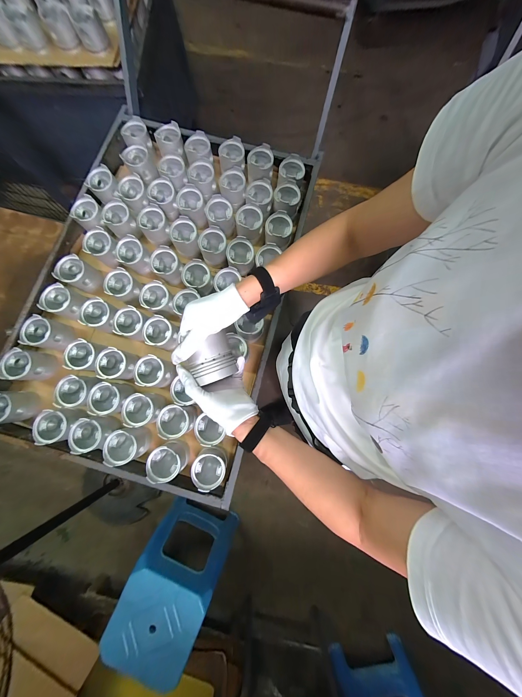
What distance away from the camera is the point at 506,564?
0.136 metres

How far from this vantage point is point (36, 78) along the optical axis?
2.705 ft

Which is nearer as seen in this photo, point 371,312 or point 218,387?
point 371,312

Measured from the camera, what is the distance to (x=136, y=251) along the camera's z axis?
692 mm

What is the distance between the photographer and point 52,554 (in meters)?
1.140

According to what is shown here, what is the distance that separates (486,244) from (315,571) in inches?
65.49

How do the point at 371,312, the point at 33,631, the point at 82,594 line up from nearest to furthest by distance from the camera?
the point at 371,312 < the point at 33,631 < the point at 82,594

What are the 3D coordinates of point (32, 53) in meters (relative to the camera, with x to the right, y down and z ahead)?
(-0.813, -1.049, 0.787)

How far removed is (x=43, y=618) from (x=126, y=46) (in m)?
2.057

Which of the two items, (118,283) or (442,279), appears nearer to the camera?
(442,279)

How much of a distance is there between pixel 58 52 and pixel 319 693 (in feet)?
8.224

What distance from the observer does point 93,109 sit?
912 millimetres

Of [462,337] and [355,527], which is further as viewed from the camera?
[355,527]

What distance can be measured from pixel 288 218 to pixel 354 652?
6.032ft

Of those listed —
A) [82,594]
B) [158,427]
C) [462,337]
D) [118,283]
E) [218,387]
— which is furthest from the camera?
[82,594]

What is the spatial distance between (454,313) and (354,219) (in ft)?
0.800

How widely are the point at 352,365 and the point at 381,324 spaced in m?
0.052

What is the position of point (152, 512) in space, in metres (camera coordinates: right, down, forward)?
(-0.576, 0.871, 1.177)

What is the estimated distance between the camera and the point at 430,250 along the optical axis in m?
0.186

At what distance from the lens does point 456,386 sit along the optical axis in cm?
15.1

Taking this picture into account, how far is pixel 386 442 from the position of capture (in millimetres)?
201

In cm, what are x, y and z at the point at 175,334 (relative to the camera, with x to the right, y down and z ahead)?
(-25.5, -4.0, 65.7)

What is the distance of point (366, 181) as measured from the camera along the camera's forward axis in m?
1.621
